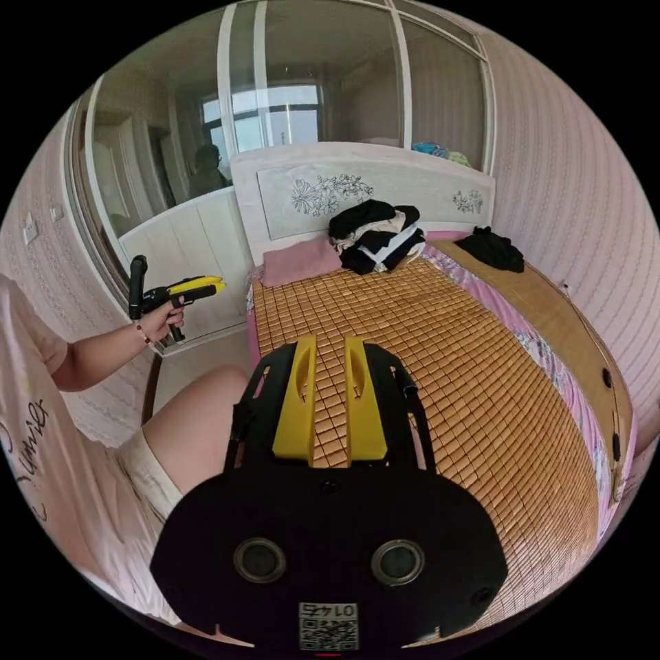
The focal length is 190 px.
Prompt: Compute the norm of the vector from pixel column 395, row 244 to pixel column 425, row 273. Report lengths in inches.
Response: 8.6 inches.

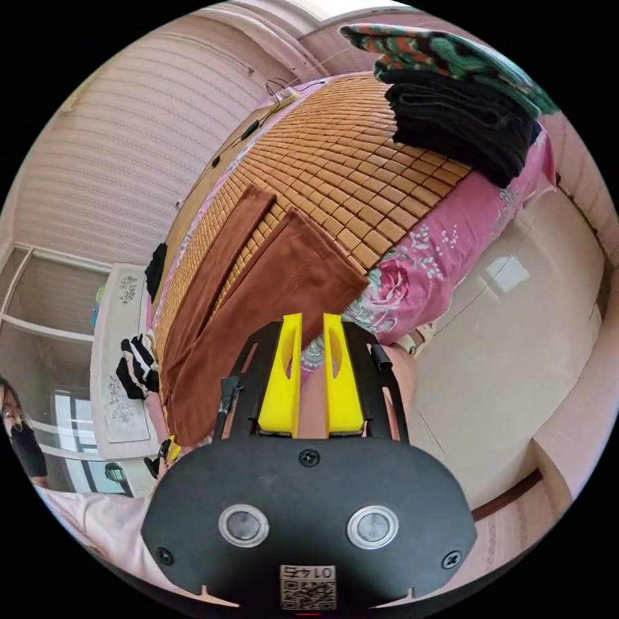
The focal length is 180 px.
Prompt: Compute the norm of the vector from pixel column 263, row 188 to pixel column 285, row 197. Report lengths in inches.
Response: 5.8 inches.

